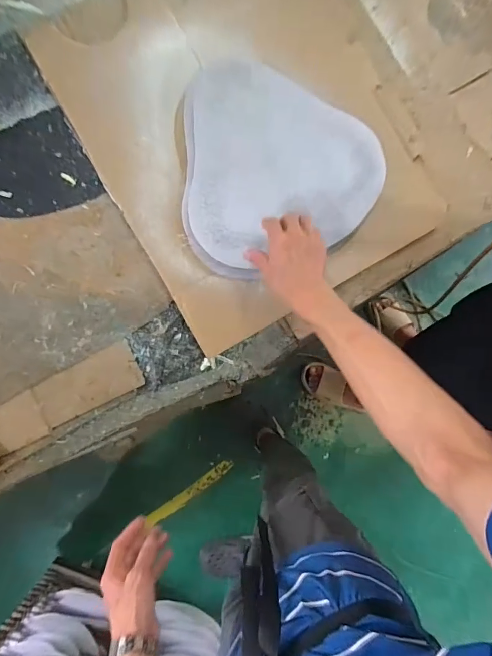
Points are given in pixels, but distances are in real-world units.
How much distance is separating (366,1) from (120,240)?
2.115 ft

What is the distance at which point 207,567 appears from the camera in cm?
122.9

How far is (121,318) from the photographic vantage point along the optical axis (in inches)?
24.42

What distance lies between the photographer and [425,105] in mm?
689

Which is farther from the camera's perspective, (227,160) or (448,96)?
(448,96)

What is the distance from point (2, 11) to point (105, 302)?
0.511 metres

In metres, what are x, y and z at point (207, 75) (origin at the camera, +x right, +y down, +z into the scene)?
(-0.064, -0.415, 0.615)

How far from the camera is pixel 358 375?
417 mm

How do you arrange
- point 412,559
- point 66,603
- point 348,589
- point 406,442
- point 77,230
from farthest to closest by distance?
point 412,559, point 66,603, point 77,230, point 348,589, point 406,442

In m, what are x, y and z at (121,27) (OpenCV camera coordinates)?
(-0.208, -0.501, 0.627)

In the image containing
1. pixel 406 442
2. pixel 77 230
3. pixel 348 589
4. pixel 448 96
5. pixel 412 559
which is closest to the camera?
pixel 406 442

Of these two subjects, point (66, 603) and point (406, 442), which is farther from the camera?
point (66, 603)

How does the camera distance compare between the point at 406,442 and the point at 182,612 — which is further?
the point at 182,612

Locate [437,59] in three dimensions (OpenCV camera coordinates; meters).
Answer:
(0.357, -0.500, 0.699)

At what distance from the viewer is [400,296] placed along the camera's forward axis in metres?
1.396

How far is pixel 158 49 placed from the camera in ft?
2.072

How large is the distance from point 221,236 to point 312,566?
0.482m

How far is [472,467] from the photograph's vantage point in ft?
1.036

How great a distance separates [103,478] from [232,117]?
1.210 meters

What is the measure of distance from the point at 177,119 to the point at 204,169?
10.9cm

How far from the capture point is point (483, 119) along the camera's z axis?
0.700 m

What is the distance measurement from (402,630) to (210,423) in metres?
1.023

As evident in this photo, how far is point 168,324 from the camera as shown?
633 millimetres
